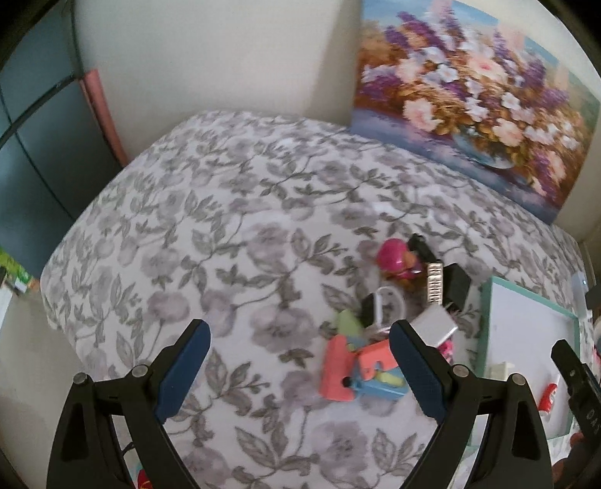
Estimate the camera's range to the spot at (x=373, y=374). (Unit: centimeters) It's about 18.6 cm away.
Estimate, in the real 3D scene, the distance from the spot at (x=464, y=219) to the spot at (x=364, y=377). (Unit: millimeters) That's roughly 324 mm.
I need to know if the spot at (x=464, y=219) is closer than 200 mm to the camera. no
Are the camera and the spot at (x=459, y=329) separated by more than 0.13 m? yes
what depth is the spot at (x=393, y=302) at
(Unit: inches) It's 10.5 in away.
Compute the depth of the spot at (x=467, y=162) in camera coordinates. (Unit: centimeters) Close to 39.8 cm.
